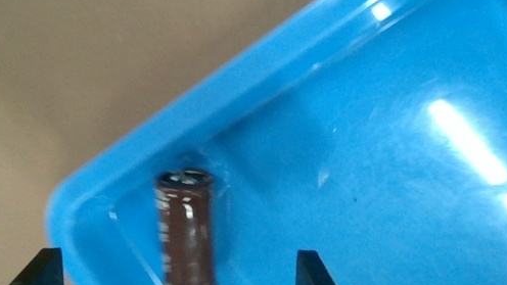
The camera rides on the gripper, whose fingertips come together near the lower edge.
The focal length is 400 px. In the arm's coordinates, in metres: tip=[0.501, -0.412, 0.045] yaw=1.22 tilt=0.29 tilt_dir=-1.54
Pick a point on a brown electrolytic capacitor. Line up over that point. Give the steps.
Brown electrolytic capacitor: pixel (186, 235)
Going straight down, the gripper lands at: (194, 247)
Offset right in the image ≈ -0.004 m
Offset up in the image ≈ 0.006 m
Image right, in the arm's axes = (cos(yaw), sin(yaw)) = (cos(1.22), sin(1.22)) = (0.344, 0.939)
Image up, in the arm's axes = (-sin(yaw), cos(yaw)) = (-0.939, 0.344)
Move = offset right * image right + offset up * image up = -0.004 * (0.344, 0.939) + 0.006 * (-0.939, 0.344) = (-0.007, -0.002) m
Target = tip + move = (0.501, -0.412) + (-0.007, -0.002) = (0.494, -0.414) m
Length of the move = sqrt((-0.007)^2 + (-0.002)^2) = 0.007 m
Already lined up (within 0.02 m)? 0.007 < 0.02, so yes
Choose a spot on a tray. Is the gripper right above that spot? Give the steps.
Tray: pixel (365, 137)
Going straight down, the gripper lands at: (194, 247)
Offset right in the image ≈ 0.074 m
Offset up in the image ≈ 0.050 m
Image right, in the arm's axes = (cos(yaw), sin(yaw)) = (cos(1.22), sin(1.22)) = (0.344, 0.939)
Image up, in the arm's axes = (-sin(yaw), cos(yaw)) = (-0.939, 0.344)
Move = offset right * image right + offset up * image up = 0.074 * (0.344, 0.939) + 0.050 * (-0.939, 0.344) = (-0.021, 0.087) m
Target = tip + move = (0.501, -0.412) + (-0.021, 0.087) = (0.480, -0.325) m
Length of the move = sqrt((-0.021)^2 + 0.087^2) = 0.089 m
Lined up (within 0.02 m)? 0.089 >= 0.02, so no
